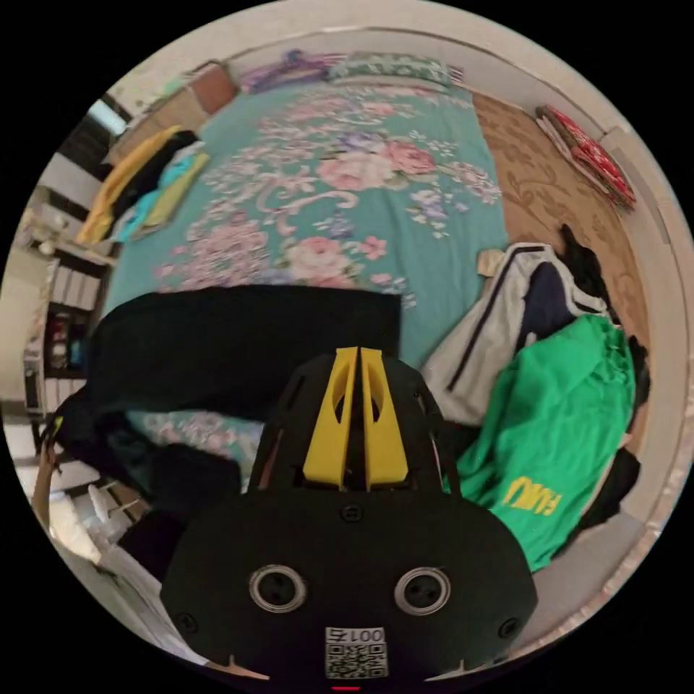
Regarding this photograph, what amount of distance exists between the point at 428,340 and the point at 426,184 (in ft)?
1.034

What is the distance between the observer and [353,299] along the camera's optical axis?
0.297m

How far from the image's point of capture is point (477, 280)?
0.281m

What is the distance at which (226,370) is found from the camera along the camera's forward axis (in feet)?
1.019

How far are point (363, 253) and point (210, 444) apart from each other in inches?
17.19

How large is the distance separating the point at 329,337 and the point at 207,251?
33.6 centimetres

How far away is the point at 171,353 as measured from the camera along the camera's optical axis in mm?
329

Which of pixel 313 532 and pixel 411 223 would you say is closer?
pixel 313 532

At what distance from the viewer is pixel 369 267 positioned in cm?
29.9

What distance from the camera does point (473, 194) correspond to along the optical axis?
0.954 feet

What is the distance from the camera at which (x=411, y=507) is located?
0.045 metres

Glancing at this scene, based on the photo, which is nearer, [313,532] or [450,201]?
[313,532]

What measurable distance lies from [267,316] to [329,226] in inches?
7.34

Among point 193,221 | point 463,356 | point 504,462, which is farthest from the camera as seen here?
point 193,221

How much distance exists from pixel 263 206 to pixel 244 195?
0.084m

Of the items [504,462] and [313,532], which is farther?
[504,462]

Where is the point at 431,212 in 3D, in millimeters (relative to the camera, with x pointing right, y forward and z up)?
(150, 295, 255)

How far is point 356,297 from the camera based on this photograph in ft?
0.974

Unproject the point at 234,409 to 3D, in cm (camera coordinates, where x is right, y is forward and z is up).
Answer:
(-19.4, 30.6, -9.3)

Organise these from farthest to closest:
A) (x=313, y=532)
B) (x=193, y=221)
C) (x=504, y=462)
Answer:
(x=193, y=221)
(x=504, y=462)
(x=313, y=532)

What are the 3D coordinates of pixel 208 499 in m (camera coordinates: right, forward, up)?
(-0.288, 0.293, -0.297)

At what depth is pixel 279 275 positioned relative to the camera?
31.3 centimetres

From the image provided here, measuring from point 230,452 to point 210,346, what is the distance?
0.194 metres
